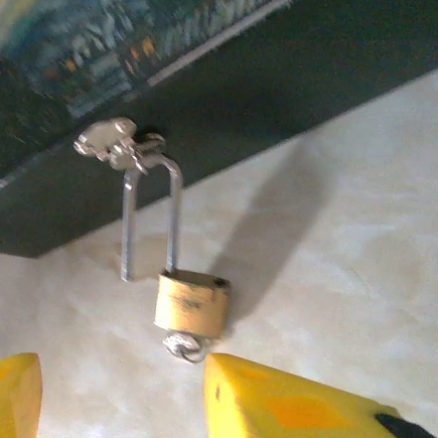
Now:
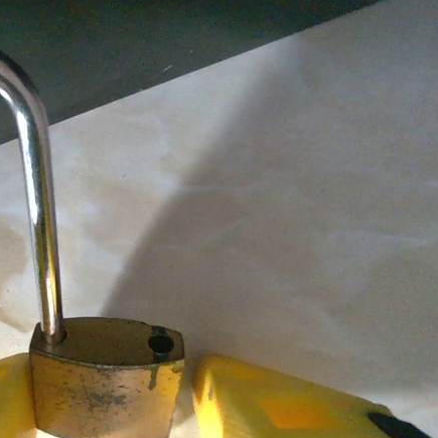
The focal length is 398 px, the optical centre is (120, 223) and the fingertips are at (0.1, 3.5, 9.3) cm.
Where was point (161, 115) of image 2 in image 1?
[245, 174]
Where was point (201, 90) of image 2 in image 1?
[265, 159]
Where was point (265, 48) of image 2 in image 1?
[297, 136]
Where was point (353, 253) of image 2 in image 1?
[354, 236]
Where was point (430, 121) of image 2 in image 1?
[391, 163]
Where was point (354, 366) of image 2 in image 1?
[360, 300]
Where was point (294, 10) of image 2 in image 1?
[308, 117]
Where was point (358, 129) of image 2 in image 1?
[351, 171]
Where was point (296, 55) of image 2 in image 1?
[313, 138]
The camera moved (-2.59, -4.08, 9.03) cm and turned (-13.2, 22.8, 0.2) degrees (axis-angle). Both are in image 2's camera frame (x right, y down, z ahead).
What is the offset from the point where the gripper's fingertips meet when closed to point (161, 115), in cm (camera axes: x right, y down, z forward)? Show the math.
Match in image 1: (245, 174)
Lens distortion: small
Corrected for the turn = (245, 174) rotated by (13.2, -22.8, -0.2) degrees = (84, 79)
Parallax in x = 84 - 161 = -77 px
Pixels from centre = 84 - 120 = -36 px
Depth = (focal length · move right - pixels from centre · move ahead) / parallax = (398 · (-2.59) - (-36) · 9.03) / (-77) = (-1030.82 - (-325.08)) / (-77) = -705.74 / (-77) = 9.2 cm
Right of the camera = (x - centre x) · depth / focal length = (161 - 120) · 9.2 / 398 = 0.9 cm
Down from the camera = (y - centre y) · depth / focal length = (115 - 223) · 9.2 / 398 = -2.5 cm
Offset = (right, down, depth) - fingertips = (0.9, -2.5, 9.2) - (0.1, 3.5, 9.3) = (0.8, -6.0, -0.1) cm
Between the fingers? no
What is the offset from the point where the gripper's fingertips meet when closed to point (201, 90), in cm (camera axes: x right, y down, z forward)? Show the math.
Match in image 1: (265, 159)
Lens distortion: small
Corrected for the turn = (265, 159) rotated by (13.2, -22.8, -0.2) degrees = (103, 65)
Parallax in x = 103 - 201 = -98 px
Pixels from centre = 103 - 120 = -17 px
Depth = (focal length · move right - pixels from centre · move ahead) / parallax = (398 · (-2.59) - (-17) · 9.03) / (-98) = (-1030.82 - (-153.51)) / (-98) = -877.31 / (-98) = 9.0 cm
Right of the camera = (x - centre x) · depth / focal length = (201 - 120) · 9.0 / 398 = 1.8 cm
Down from the camera = (y - centre y) · depth / focal length = (90 - 223) · 9.0 / 398 = -3.0 cm
Offset = (right, down, depth) - fingertips = (1.8, -3.0, 9.0) - (0.1, 3.5, 9.3) = (1.7, -6.5, -0.3) cm
Between the fingers? no
